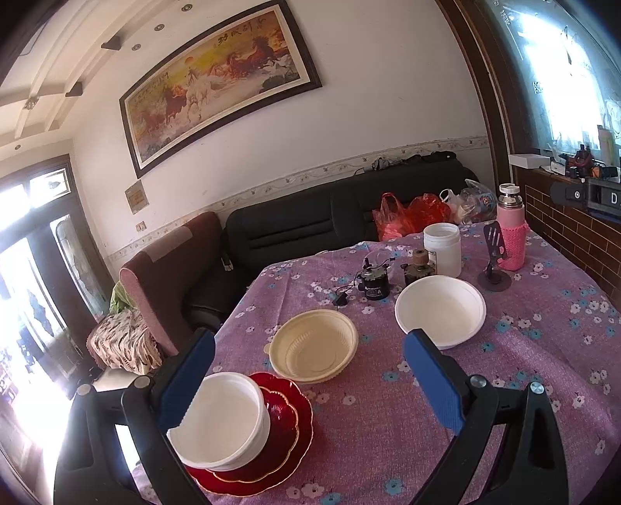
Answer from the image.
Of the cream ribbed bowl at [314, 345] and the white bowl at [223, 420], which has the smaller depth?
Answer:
The white bowl
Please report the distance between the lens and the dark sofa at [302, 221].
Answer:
Around 157.1 centimetres
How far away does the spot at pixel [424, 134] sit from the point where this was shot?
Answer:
Around 141.8 centimetres
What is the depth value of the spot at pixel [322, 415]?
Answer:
Around 28.5 centimetres
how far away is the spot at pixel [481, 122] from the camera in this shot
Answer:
Around 126.3 centimetres
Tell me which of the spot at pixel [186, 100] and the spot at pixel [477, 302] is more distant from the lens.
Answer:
The spot at pixel [186, 100]
